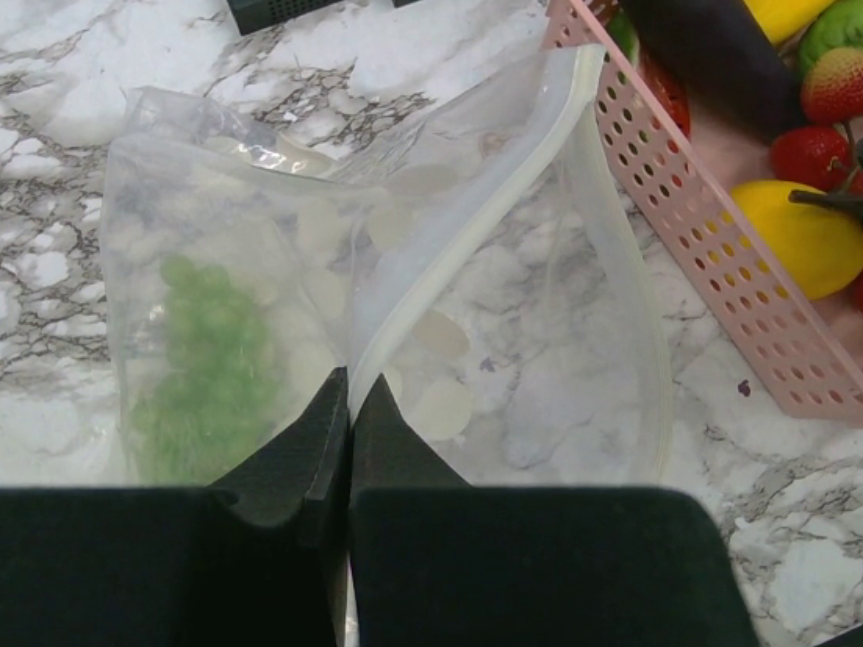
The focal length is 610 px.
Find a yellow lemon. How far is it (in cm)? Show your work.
Location: (821, 246)
Opposite edges: (771, 180), (849, 282)
Size in pixels = √((849 - 771)² + (282 - 180)²) = 128 px
Actual size ≈ 6.9 cm
Depth = focal length · actual size / size in pixels = 610 · 6.9 / 128 = 32.9 cm
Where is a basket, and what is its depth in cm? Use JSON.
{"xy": [813, 355], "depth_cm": 29.1}
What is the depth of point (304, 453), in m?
0.091
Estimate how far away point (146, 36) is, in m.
0.395
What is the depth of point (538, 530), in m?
0.032
